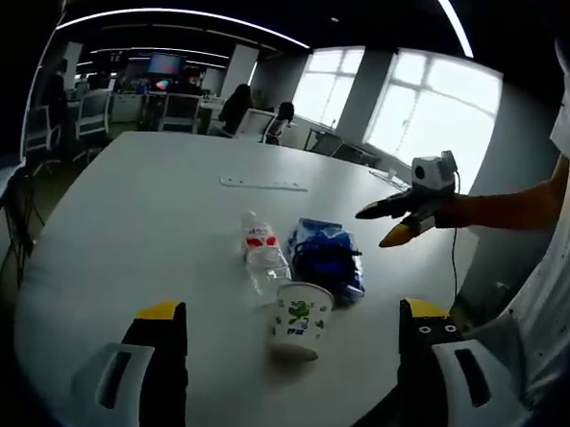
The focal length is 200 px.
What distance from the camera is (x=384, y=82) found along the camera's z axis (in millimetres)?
2331

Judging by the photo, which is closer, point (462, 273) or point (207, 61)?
point (462, 273)

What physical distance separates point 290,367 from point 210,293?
142mm

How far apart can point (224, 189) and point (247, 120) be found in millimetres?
1727

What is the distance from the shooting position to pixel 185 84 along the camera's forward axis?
6.335 ft

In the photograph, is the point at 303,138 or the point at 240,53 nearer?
the point at 303,138

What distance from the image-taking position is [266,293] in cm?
25.3

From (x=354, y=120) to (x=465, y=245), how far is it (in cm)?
269.0

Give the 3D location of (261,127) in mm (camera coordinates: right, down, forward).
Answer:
(-266, -969, 2135)

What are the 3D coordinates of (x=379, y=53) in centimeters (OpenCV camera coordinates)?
(151.7, -265.2, 228.4)

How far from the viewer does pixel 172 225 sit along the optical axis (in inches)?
13.15

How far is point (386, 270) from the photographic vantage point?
0.41m

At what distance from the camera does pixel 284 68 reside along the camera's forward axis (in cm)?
466.7

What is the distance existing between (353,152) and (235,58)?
4.72m

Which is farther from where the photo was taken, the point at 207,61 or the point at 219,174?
the point at 207,61

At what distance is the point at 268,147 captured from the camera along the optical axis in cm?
110.6

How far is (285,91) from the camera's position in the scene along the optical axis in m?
4.66

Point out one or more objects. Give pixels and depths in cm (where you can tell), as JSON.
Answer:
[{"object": "blue packet", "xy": [328, 259], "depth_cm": 34.3}, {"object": "clear water bottle", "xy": [263, 252]}, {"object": "long white power strip", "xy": [263, 185], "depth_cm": 61.1}, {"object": "white table", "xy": [153, 226], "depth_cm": 31.2}, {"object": "paper cup", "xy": [299, 320], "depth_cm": 19.3}]
